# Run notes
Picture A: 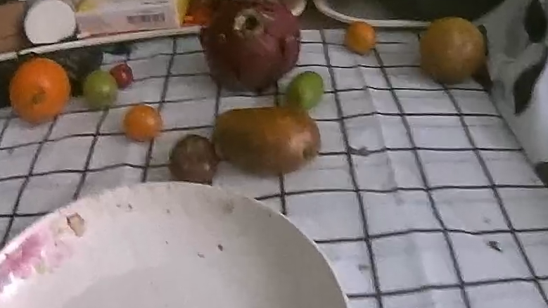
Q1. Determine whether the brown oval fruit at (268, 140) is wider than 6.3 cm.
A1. Nope

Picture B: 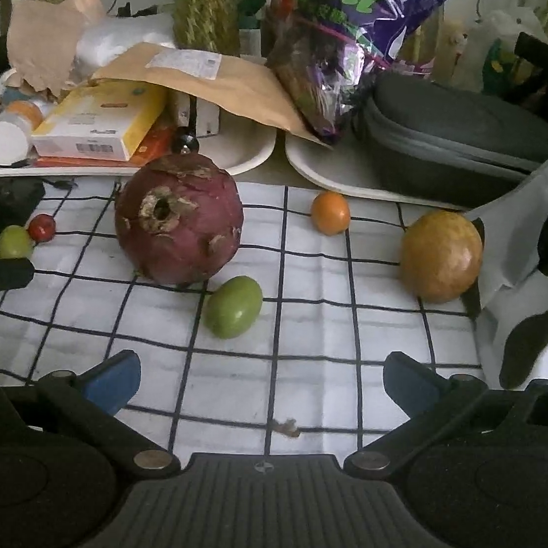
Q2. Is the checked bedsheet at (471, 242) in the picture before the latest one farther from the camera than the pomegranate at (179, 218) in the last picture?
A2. Yep

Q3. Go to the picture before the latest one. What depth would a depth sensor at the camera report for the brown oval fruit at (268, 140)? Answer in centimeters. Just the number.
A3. 32

